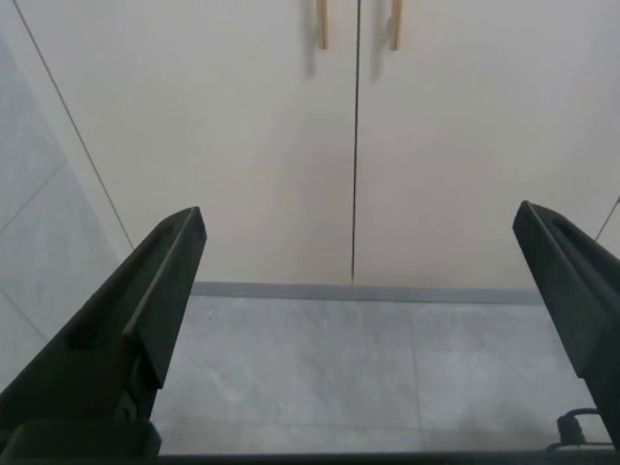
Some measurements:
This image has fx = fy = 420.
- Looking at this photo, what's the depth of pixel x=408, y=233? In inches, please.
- Roughly 28.5 inches.
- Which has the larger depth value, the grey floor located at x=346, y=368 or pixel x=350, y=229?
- The grey floor located at x=346, y=368.
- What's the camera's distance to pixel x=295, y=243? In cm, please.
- Roughly 76.5 centimeters.
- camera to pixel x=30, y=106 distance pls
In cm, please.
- Roughly 59.5 centimeters.
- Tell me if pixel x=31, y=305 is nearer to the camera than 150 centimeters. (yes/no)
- Yes.
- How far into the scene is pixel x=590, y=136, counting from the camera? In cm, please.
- Roughly 56.2 centimeters.
